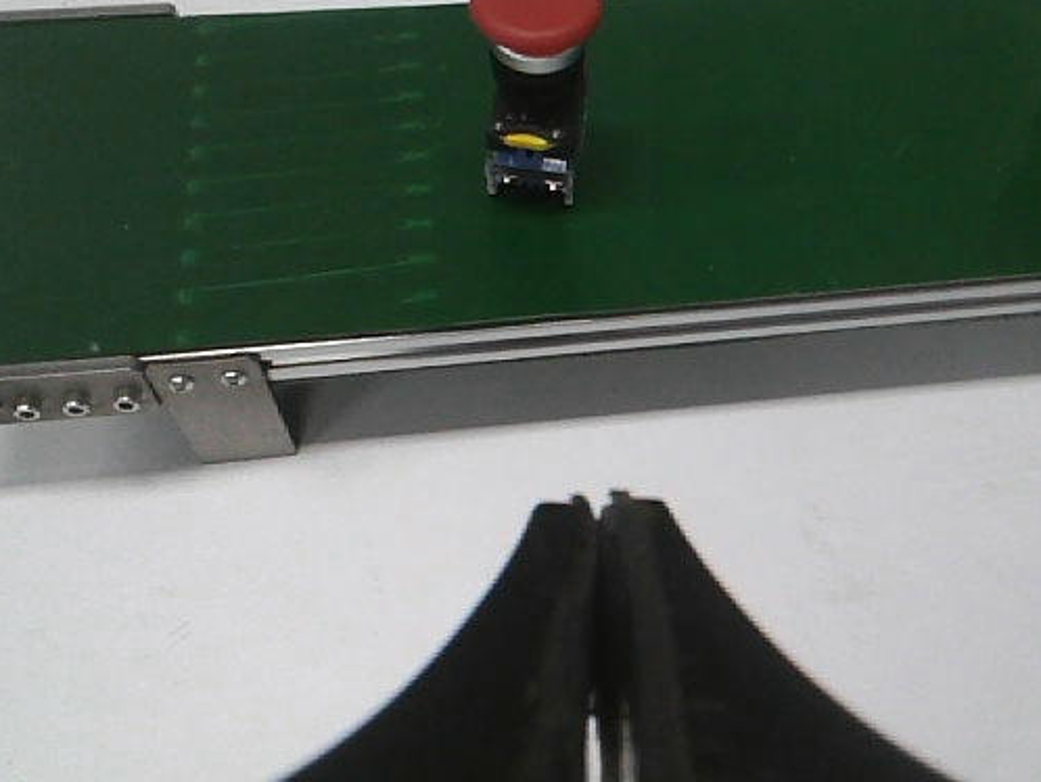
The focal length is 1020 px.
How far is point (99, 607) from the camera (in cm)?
34.0
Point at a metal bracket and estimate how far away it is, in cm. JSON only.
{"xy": [216, 400], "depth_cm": 33.0}
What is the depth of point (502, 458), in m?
0.374
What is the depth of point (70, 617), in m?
0.338
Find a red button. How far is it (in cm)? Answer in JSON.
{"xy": [534, 3], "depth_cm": 29.2}
